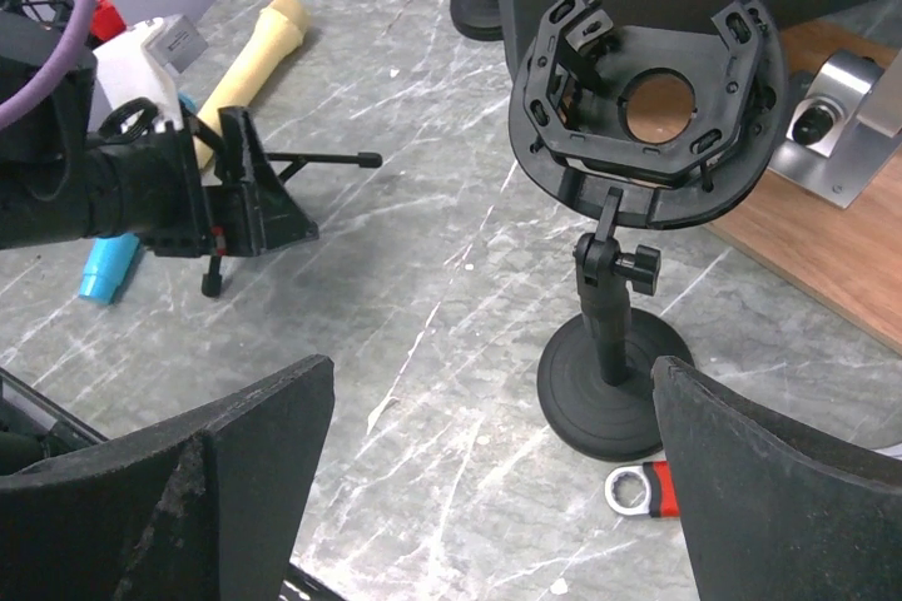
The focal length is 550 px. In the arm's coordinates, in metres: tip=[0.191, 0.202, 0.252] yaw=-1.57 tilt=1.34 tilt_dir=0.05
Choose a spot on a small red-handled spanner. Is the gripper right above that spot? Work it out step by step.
Small red-handled spanner: at (640, 493)
Going straight down, the gripper lands at: (586, 484)
Offset right in the picture ≈ 0.035 m
Offset up in the picture ≈ -0.007 m
Picture right, in the arm's axes = (cos(yaw), sin(yaw)) = (cos(-1.57), sin(-1.57)) = (0.001, -1.000)
Picture up, in the arm's axes = (-sin(yaw), cos(yaw)) = (1.000, 0.001)
Move = offset right × picture right + offset up × picture up = 0.035 × (0.001, -1.000) + (-0.007) × (1.000, 0.001) = (-0.007, -0.035) m
New position = tip + move = (0.191, 0.202) + (-0.007, -0.035) = (0.184, 0.167) m
Distance to move = √((-0.007)² + (-0.035)²) = 0.036 m
Lined up (within 0.02 m)? 0.036 ≥ 0.02, so no
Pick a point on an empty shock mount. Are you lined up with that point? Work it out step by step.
Empty shock mount: at (605, 319)
Going straight down, the gripper lands at: (586, 484)
Offset right in the picture ≈ 0.028 m
Offset up in the picture ≈ 0.058 m
Picture right, in the arm's axes = (cos(yaw), sin(yaw)) = (cos(-1.57), sin(-1.57)) = (0.001, -1.000)
Picture up, in the arm's axes = (-sin(yaw), cos(yaw)) = (1.000, 0.001)
Move = offset right × picture right + offset up × picture up = 0.028 × (0.001, -1.000) + 0.058 × (1.000, 0.001) = (0.058, -0.028) m
New position = tip + move = (0.191, 0.202) + (0.058, -0.028) = (0.249, 0.174) m
Distance to move = √(0.058² + (-0.028)²) = 0.064 m
Lined up (within 0.02 m)? 0.064 ≥ 0.02, so no
